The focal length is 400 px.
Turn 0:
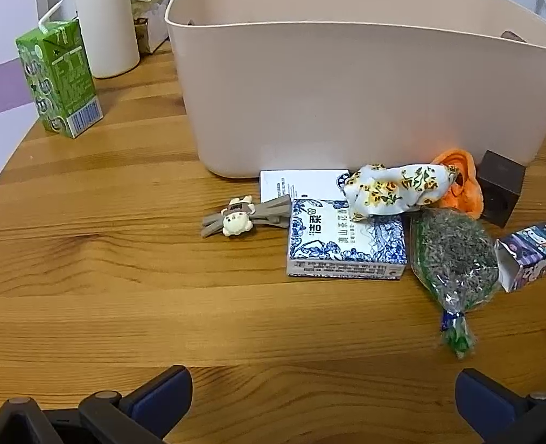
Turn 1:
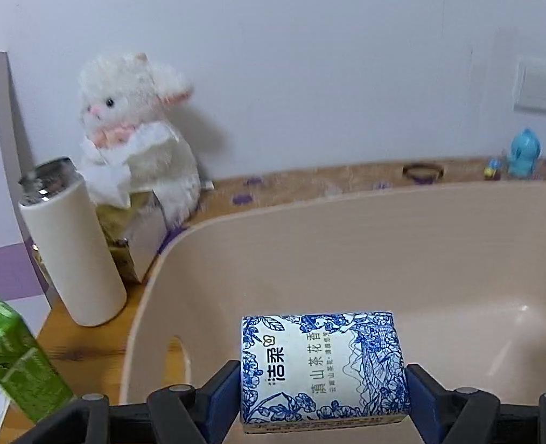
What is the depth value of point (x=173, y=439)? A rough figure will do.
0.07 m.
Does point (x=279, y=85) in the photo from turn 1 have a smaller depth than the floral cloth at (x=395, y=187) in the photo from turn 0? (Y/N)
N.
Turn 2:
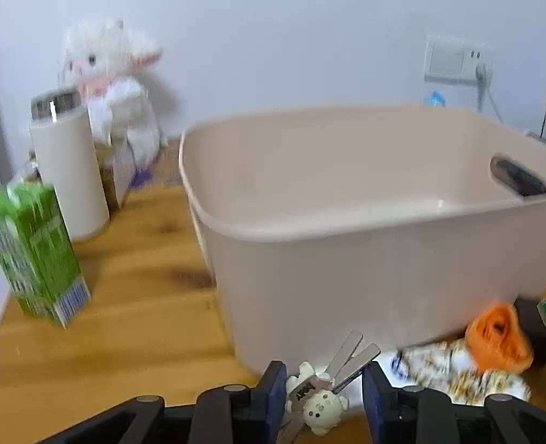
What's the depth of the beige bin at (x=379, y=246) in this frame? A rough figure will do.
0.18 m.
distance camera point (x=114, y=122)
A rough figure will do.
0.49 m.
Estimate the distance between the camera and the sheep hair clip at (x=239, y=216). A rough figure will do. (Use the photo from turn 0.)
0.24 m.
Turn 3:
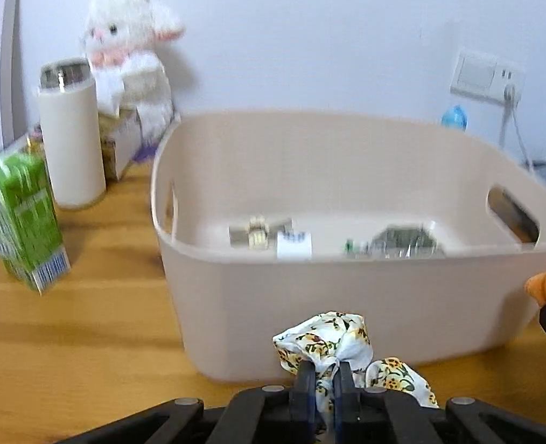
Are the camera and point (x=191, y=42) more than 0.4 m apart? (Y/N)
Y.
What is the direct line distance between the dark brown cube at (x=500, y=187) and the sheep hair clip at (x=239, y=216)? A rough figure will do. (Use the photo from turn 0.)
0.17 m.
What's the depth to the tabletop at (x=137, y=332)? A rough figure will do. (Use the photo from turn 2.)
0.29 m.
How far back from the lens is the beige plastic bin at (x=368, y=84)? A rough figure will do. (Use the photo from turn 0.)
0.22 m.
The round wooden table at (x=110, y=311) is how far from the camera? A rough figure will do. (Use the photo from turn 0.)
0.21 m.
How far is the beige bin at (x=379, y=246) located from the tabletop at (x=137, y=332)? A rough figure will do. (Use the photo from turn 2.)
0.20 m.
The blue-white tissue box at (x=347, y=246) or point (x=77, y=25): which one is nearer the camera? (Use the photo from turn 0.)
The blue-white tissue box at (x=347, y=246).
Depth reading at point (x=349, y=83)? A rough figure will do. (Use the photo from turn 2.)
0.71 m.
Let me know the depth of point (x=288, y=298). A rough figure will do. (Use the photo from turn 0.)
0.21 m.
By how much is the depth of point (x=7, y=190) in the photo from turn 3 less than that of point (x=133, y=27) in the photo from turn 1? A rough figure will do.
0.25 m.
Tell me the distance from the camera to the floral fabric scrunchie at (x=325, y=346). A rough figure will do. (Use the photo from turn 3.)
0.15 m.
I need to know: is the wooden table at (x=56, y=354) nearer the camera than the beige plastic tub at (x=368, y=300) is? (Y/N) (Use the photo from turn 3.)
N.
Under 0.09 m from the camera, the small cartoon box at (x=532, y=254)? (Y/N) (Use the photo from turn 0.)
N.
